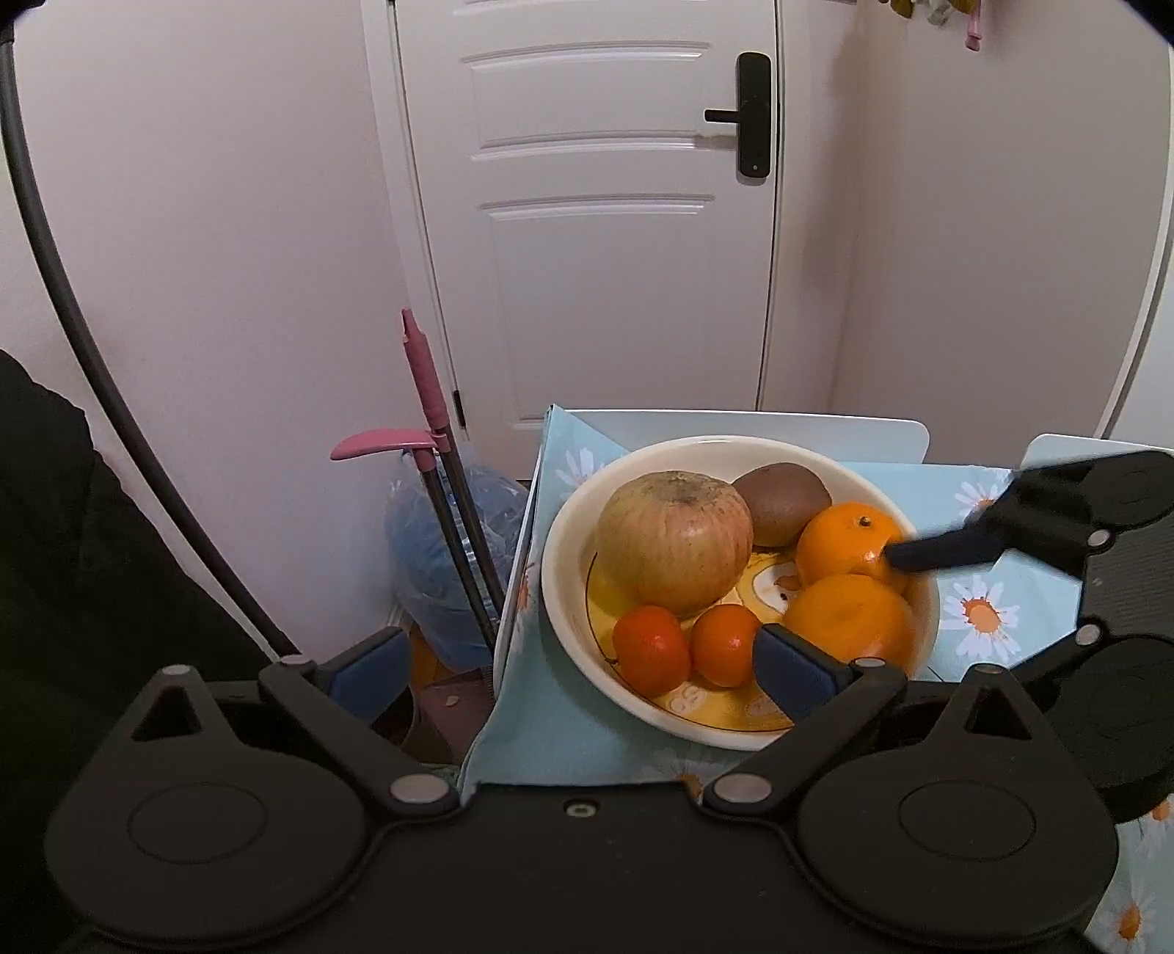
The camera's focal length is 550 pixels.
[request] Suppose the lens faces south horizontally: is the kiwi at pixel (784,494) more to the east or west of the image centre?
[reply] West.
[request] Where, right or left, would the kiwi at pixel (784,494) be in a top-bottom flipped copy of the picture?
[reply] Right.
